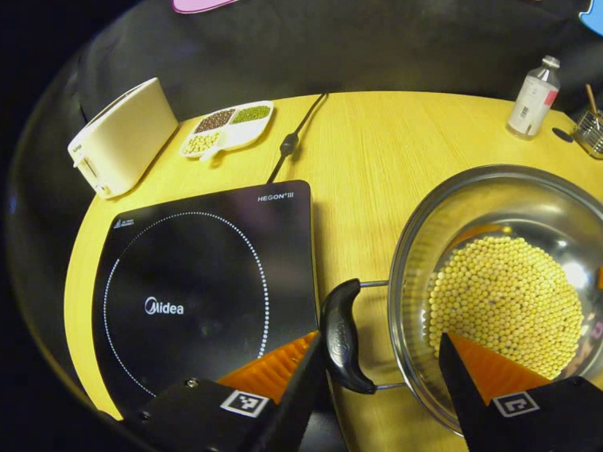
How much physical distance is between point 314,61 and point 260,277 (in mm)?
431

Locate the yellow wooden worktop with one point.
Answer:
(368,148)

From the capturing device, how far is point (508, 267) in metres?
0.164

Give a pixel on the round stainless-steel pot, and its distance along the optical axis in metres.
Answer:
(503, 195), 0.162 metres

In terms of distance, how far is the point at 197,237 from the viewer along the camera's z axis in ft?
0.701

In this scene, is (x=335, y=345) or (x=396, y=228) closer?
(x=335, y=345)

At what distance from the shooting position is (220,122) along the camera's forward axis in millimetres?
409

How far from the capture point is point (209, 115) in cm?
44.4

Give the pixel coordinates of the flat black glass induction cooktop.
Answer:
(209, 274)

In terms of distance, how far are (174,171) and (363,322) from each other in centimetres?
37.5

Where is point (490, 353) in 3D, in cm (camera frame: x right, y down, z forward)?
(8.6, 7.4, 8.3)

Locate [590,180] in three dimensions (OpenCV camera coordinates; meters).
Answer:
(0.447, -0.094, 0.196)

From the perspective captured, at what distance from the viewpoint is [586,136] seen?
21.1 centimetres

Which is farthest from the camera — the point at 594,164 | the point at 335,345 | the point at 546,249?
the point at 594,164

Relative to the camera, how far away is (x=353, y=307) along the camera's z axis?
19.7cm

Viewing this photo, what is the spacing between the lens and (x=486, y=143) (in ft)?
0.917

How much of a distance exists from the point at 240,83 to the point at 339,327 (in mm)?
513

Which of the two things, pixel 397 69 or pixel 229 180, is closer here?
pixel 229 180

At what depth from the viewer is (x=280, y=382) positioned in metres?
0.091

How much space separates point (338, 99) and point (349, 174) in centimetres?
22.6
